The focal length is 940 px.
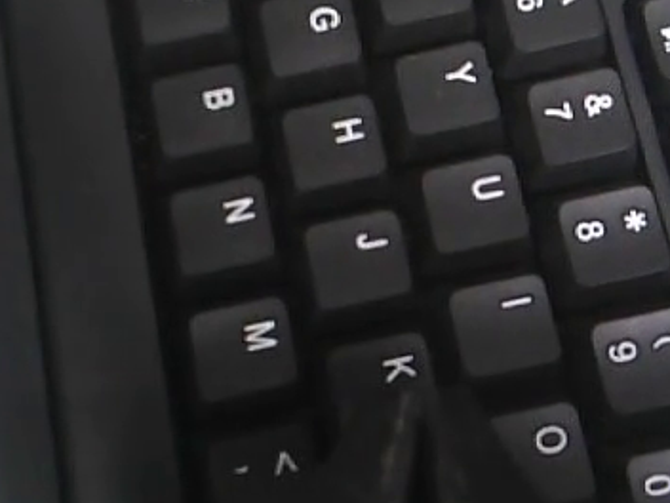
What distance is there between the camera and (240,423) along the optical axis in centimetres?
13.8

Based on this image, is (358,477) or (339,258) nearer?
(358,477)

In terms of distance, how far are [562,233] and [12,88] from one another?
90mm

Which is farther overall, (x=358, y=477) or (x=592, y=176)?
(x=592, y=176)

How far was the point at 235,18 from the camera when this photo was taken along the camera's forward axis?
0.502ft

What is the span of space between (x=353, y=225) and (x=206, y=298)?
0.96 inches

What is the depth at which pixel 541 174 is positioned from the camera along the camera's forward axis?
0.141m

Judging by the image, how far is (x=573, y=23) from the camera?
14.5 cm

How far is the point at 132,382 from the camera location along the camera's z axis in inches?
5.55

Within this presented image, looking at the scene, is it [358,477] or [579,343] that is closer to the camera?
[358,477]

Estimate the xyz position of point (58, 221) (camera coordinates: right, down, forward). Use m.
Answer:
(-0.042, -0.005, 0.148)

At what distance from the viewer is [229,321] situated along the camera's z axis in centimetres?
14.0

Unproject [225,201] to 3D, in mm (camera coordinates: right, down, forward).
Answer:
(-17, -8, 145)

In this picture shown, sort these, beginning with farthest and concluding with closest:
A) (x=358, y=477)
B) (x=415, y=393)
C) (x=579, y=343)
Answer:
(x=579, y=343) > (x=415, y=393) > (x=358, y=477)

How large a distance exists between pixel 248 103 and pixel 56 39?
1.30 inches

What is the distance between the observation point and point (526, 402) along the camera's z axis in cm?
13.4

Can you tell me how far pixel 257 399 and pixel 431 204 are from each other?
0.038m

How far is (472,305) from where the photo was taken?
137 millimetres

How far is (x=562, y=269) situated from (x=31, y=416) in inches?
3.23

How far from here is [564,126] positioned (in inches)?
5.57

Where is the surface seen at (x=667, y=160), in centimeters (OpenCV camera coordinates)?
(5.1, -1.4, 14.1)

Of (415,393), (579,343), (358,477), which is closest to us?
(358,477)
